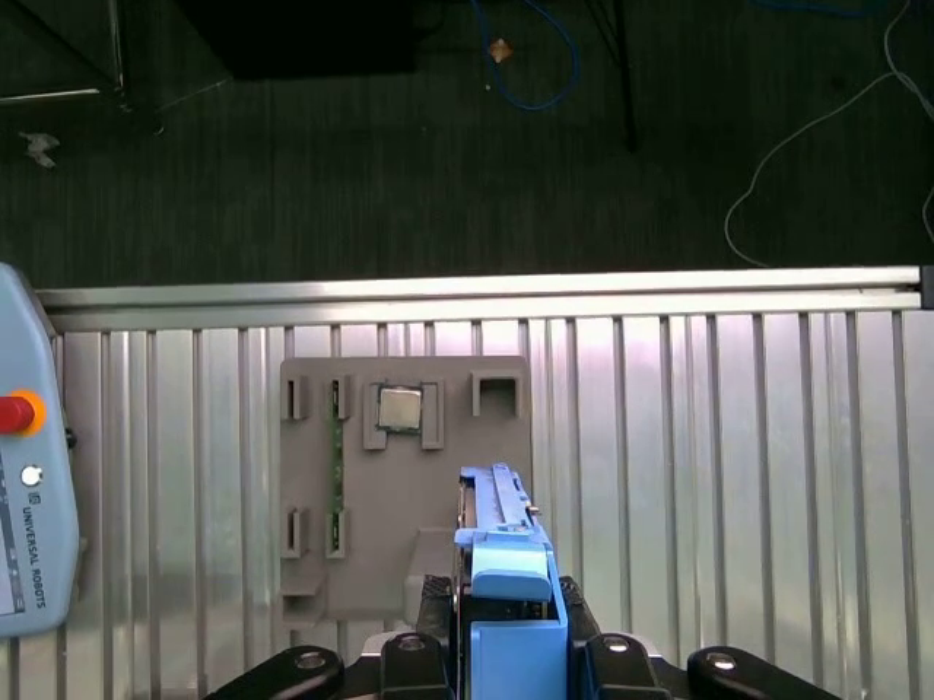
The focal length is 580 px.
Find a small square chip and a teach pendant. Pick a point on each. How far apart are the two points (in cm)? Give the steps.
Small square chip: at (397, 410), depth ≈ 46.4 cm
Teach pendant: at (29, 498), depth ≈ 44.5 cm
Gap in the image plane ≈ 29.3 cm
Depth gap = 46.4 - 44.5 = 1.9 cm
Total distance = √(gap in the image plane² + depth gap²) = √(29.3² + 1.9²) = 29.4 cm
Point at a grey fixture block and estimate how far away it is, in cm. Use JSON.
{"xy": [440, 498], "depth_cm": 47.3}
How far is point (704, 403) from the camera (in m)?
0.485
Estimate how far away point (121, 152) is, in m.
1.306
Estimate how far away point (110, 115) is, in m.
1.307
